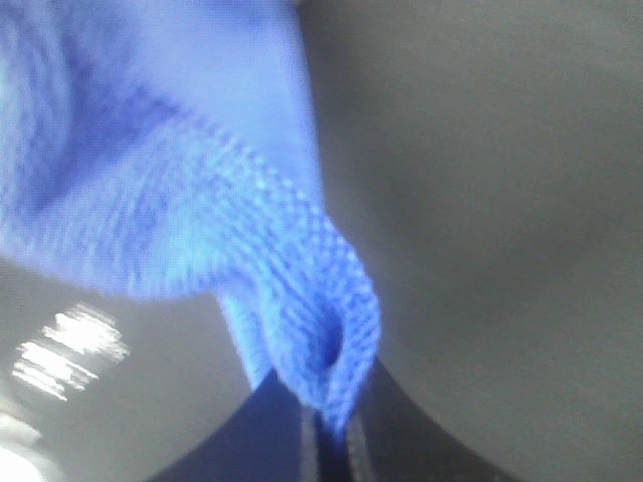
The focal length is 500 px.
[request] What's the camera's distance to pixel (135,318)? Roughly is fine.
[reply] Around 398mm
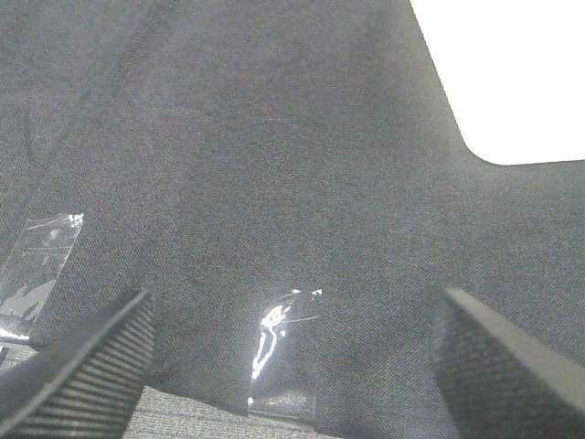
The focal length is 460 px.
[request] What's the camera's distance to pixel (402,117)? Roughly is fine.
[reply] Around 449mm
